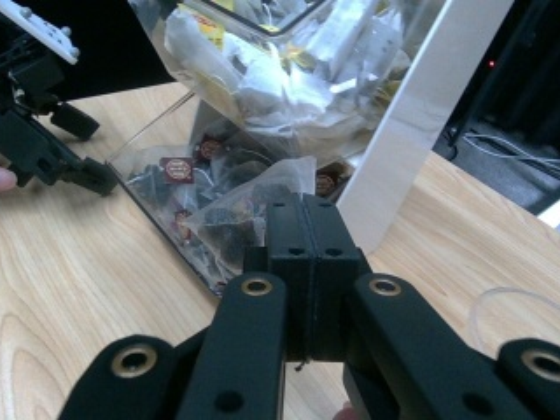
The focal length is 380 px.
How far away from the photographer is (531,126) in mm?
1870

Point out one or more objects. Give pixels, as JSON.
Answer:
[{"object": "clear sachet", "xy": [244, 214]}]

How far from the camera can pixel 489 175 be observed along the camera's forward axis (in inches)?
64.67

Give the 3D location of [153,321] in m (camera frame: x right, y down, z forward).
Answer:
(-0.086, 0.075, 0.253)

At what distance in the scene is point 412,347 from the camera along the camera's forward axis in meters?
0.06

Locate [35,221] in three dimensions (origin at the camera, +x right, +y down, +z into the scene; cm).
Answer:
(-19.6, 0.9, 29.5)

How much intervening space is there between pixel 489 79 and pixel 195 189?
1.46 m

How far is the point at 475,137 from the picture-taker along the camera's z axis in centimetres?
187.4

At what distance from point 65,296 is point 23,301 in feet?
0.09

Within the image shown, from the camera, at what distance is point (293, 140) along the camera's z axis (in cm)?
17.7

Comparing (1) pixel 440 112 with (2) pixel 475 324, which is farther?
(2) pixel 475 324

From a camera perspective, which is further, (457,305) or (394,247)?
(394,247)

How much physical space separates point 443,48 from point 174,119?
174mm

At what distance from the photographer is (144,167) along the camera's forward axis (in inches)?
10.14

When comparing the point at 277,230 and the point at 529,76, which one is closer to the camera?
the point at 277,230

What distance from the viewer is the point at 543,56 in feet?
5.75

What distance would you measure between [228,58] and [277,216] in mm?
103

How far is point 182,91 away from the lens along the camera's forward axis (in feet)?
1.59
